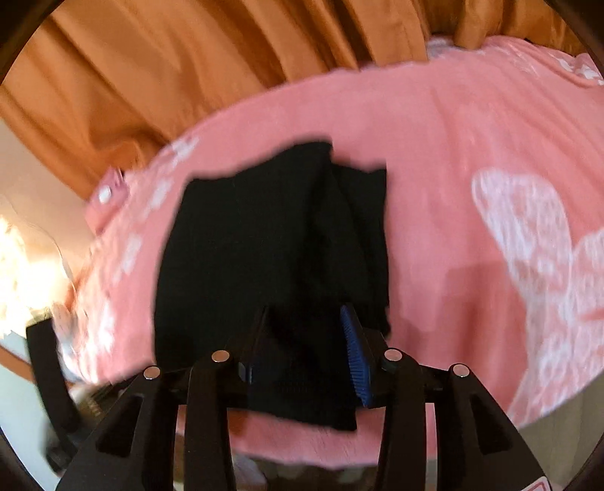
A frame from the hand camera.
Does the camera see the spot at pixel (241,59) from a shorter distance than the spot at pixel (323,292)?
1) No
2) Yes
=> 1
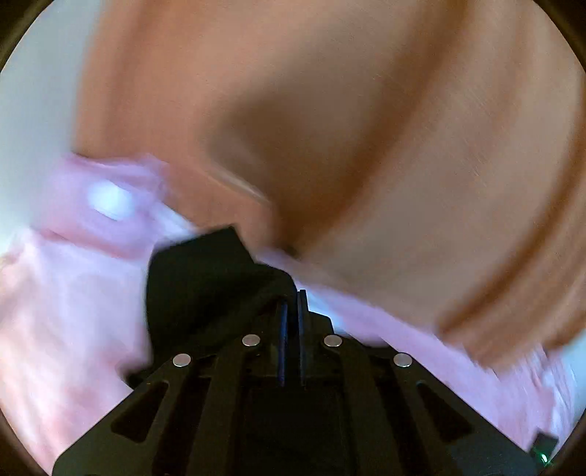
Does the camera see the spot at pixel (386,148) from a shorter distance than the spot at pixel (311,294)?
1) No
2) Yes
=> 2
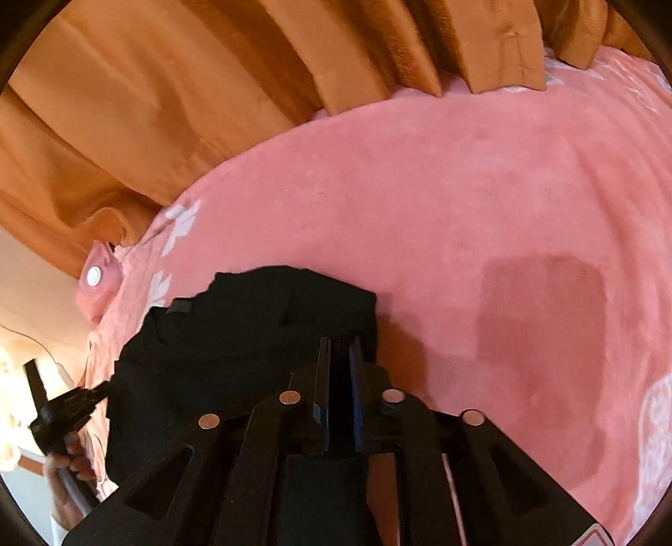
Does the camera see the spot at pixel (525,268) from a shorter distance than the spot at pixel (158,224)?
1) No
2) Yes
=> 2
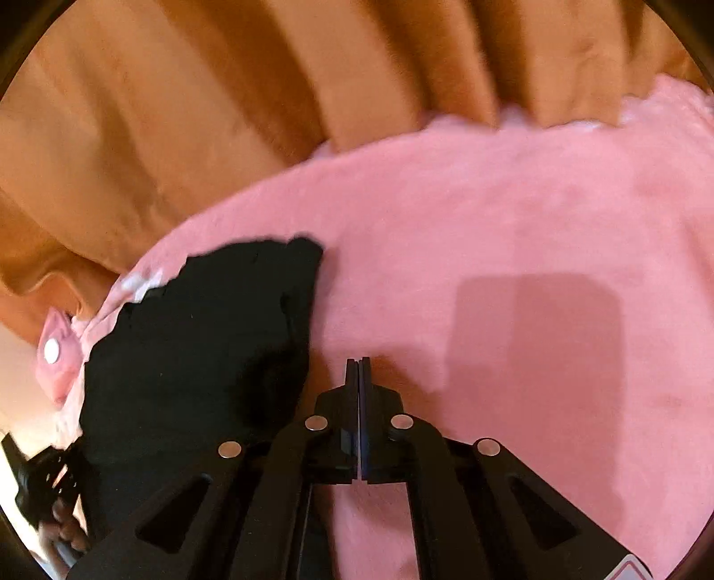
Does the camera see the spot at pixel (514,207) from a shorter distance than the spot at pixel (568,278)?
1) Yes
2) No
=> 2
